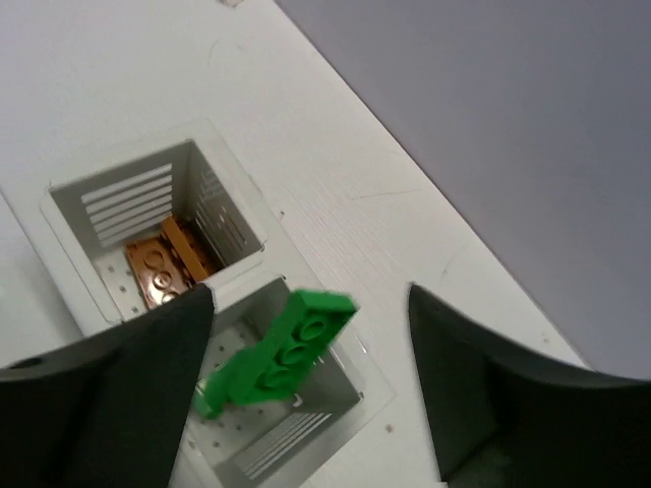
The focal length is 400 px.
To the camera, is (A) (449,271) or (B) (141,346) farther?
(A) (449,271)

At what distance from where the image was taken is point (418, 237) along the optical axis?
408mm

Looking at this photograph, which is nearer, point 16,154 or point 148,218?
point 148,218

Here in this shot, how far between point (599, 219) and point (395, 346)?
20.4cm

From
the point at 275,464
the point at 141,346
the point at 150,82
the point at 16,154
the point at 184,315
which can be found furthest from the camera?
the point at 150,82

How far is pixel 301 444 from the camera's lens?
18.9 centimetres

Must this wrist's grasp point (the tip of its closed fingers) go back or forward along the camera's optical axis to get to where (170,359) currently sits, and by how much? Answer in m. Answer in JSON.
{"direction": "back", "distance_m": 0.056}

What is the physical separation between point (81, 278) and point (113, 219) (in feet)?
0.243

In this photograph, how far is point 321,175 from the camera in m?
0.396

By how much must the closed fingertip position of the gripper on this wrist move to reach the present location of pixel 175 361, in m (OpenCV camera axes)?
(-0.030, 0.010, -0.054)

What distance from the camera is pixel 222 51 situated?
0.411 m

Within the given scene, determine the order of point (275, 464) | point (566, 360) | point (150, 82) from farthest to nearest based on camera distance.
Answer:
point (566, 360) → point (150, 82) → point (275, 464)

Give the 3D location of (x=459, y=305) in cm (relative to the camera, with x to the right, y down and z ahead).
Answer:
(13.2, 5.5, 39.5)

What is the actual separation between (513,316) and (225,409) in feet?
0.982

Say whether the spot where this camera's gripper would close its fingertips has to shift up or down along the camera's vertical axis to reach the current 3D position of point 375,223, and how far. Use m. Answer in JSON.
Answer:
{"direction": "up", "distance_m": 0.043}

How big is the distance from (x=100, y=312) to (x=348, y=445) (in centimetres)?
22.3

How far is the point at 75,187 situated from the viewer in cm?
19.4

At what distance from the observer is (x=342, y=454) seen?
12.22 inches

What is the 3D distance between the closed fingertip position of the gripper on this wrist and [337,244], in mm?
227

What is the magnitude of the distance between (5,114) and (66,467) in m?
0.366

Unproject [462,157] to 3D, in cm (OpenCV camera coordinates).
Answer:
(13.6, -9.3, 39.6)

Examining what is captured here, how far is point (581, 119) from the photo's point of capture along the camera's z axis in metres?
0.301

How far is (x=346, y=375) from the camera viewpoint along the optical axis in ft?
0.659

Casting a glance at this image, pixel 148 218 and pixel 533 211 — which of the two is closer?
pixel 148 218

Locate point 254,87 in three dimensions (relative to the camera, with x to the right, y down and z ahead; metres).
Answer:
(-0.073, -0.167, 0.408)

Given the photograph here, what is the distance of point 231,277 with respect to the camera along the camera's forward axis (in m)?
0.198

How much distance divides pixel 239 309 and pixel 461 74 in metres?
0.283
